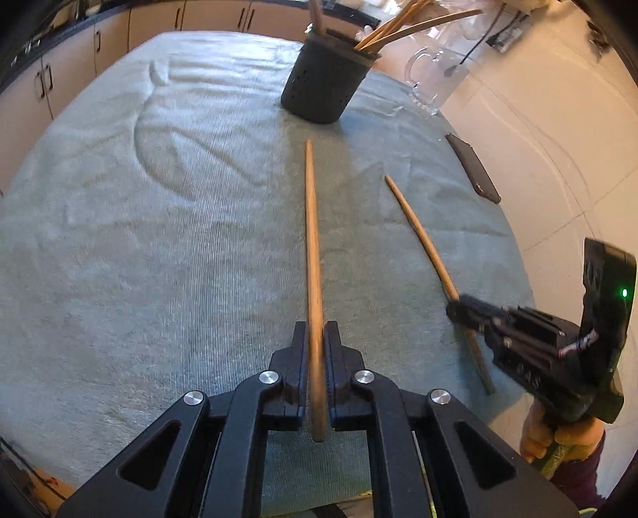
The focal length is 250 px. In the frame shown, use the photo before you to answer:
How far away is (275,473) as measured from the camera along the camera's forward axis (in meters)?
0.100

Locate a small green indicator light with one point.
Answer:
(624, 293)

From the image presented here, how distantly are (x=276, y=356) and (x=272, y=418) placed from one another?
0.032 metres

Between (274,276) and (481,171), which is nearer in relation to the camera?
(274,276)

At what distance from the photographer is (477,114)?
0.470m

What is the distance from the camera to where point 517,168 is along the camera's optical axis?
0.392 m

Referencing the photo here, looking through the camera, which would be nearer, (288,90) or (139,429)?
(139,429)

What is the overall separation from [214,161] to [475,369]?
0.963 feet

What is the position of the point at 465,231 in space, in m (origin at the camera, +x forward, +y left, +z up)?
(0.261, -0.183, 0.042)

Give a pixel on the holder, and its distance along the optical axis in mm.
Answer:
(325, 75), 185 mm

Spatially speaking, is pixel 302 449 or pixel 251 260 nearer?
pixel 302 449

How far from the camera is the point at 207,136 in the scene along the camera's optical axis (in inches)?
7.11

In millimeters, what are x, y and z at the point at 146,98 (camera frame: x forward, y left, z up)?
(175, 192, 188)

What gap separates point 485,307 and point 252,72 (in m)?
0.394

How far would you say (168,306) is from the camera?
11.9cm

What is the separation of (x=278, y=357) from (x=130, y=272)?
0.104 meters

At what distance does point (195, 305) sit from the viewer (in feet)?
0.413

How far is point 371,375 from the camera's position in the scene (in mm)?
79

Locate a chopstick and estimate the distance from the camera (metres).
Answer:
[312, 222], 0.172 metres

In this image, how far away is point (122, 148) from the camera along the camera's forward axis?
0.143 m
